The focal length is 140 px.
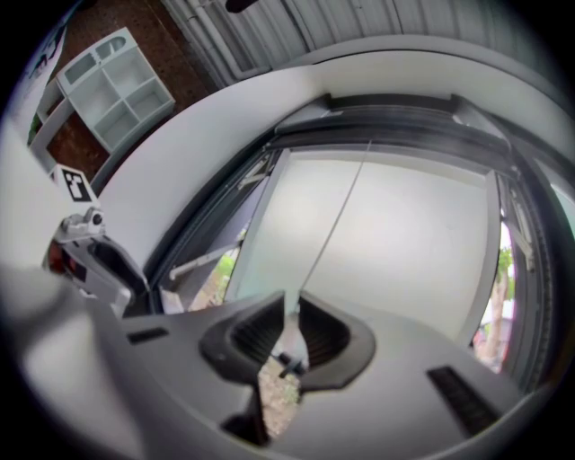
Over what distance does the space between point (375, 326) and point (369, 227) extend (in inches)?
10.40

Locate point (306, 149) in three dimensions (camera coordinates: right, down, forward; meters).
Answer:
(0.070, -0.333, 0.543)

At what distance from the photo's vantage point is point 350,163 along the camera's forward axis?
17.06 inches

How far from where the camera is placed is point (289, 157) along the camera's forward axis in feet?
1.960

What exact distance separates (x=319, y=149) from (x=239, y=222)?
1.501 feet

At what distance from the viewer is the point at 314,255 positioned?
42.1 centimetres

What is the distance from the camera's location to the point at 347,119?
34.5 cm

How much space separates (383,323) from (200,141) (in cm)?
77.2

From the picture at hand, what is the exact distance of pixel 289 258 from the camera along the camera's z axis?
0.464 meters

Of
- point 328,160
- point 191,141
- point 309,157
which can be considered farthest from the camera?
point 309,157

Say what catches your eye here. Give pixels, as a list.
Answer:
- cord (339, 215)

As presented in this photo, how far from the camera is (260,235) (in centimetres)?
56.7

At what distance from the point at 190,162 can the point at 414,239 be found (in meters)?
0.709

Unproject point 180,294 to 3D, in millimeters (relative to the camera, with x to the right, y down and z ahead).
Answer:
(-444, 275, 421)

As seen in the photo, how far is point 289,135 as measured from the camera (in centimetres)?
49.8

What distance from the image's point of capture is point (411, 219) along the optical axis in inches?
11.67

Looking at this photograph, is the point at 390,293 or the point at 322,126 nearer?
the point at 390,293
